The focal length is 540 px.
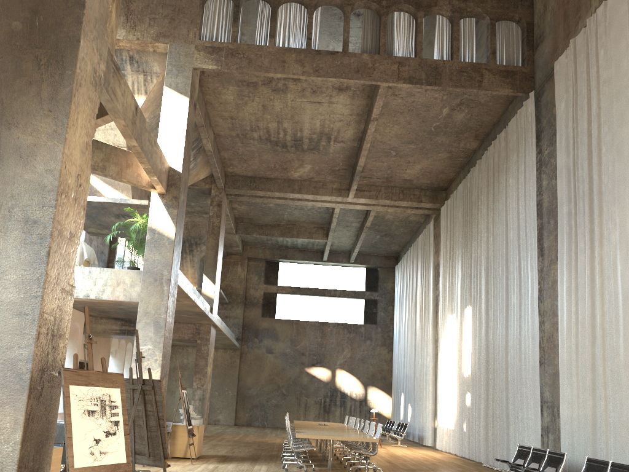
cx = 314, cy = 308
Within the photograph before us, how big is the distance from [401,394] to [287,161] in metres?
12.1

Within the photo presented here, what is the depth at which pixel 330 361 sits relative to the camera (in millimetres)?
28185

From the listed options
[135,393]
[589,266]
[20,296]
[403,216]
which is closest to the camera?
[20,296]

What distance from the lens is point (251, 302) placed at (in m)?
28.5

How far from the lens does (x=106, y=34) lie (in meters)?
5.54

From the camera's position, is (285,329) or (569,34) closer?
(569,34)

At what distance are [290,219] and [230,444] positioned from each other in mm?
11424

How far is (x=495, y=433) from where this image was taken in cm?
1321

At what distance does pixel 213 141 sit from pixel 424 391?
1163 cm

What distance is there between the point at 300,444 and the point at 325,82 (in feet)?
29.2

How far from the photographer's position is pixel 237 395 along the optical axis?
2767 cm

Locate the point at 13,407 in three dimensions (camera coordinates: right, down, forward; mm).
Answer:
(-2435, 793, 4363)

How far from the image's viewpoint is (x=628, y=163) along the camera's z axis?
853 cm

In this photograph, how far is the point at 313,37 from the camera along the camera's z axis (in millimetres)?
13043

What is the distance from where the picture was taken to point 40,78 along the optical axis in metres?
4.85

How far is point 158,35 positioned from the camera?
12.5 m

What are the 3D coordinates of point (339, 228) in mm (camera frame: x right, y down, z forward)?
(1180, -3705, 24980)

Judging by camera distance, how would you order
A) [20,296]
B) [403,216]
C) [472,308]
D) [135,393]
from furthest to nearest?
[403,216] → [472,308] → [135,393] → [20,296]

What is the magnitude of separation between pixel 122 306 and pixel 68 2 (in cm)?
1181

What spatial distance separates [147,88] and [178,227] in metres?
3.96

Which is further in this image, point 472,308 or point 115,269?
point 472,308

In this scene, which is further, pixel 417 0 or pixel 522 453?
pixel 417 0

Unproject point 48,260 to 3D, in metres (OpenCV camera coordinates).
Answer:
(-2.26, -0.41, 4.58)
